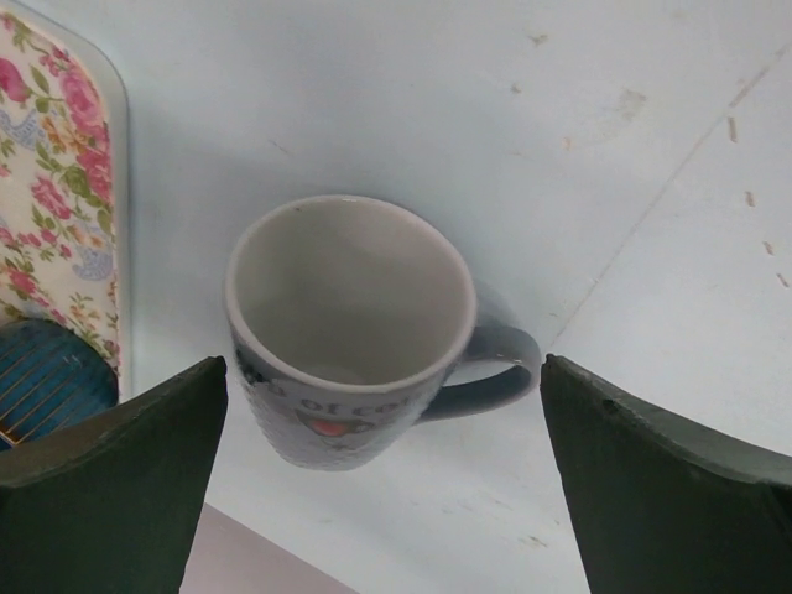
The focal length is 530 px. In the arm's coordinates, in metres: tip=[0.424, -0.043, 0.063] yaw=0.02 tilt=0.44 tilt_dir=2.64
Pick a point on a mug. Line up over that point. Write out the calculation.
Mug: pixel (352, 296)
Where the gripper would land: (384, 365)
Gap right in the picture: about -0.025 m
Gap up in the picture: about -0.004 m
Picture right, in the arm's axes = (cos(yaw), sin(yaw)) = (cos(0.02), sin(0.02)) = (1.000, 0.020)
Picture up, in the arm's axes = (-sin(yaw), cos(yaw)) = (-0.020, 1.000)
Move = gap right * picture right + gap up * picture up = -0.025 * (1.000, 0.020) + (-0.004) * (-0.020, 1.000) = (-0.025, -0.005) m
Target = tip + move = (0.424, -0.043) + (-0.025, -0.005) = (0.399, -0.048) m
Length of the move = sqrt((-0.025)^2 + (-0.005)^2) = 0.025 m
Lined up before the move (within 0.02 m)? 0.025 >= 0.02, so no
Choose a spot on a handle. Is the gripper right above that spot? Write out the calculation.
Handle: pixel (504, 345)
Where the gripper would land: (384, 365)
Gap right in the picture: about 0.028 m
Gap up in the picture: about -0.017 m, ignoring height (the point only appears above the landing spot because of the viewpoint)
Picture right, in the arm's axes = (cos(yaw), sin(yaw)) = (cos(0.02), sin(0.02)) = (1.000, 0.020)
Picture up, in the arm's axes = (-sin(yaw), cos(yaw)) = (-0.020, 1.000)
Move = gap right * picture right + gap up * picture up = 0.028 * (1.000, 0.020) + (-0.017) * (-0.020, 1.000) = (0.028, -0.016) m
Target = tip + move = (0.424, -0.043) + (0.028, -0.016) = (0.452, -0.059) m
Length of the move = sqrt(0.028^2 + (-0.016)^2) = 0.032 m
Lined up (within 0.02 m)? 0.032 >= 0.02, so no
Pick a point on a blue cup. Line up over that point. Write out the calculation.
Blue cup: pixel (26, 383)
Where the gripper would land: (384, 365)
Gap right in the picture: about -0.194 m
Gap up in the picture: about -0.085 m
Picture right, in the arm's axes = (cos(yaw), sin(yaw)) = (cos(0.02), sin(0.02)) = (1.000, 0.020)
Picture up, in the arm's axes = (-sin(yaw), cos(yaw)) = (-0.020, 1.000)
Move = gap right * picture right + gap up * picture up = -0.194 * (1.000, 0.020) + (-0.085) * (-0.020, 1.000) = (-0.192, -0.089) m
Target = tip + move = (0.424, -0.043) + (-0.192, -0.089) = (0.232, -0.132) m
Length of the move = sqrt((-0.192)^2 + (-0.089)^2) = 0.212 m
Lined up before the move (within 0.02 m)? 0.212 >= 0.02, so no
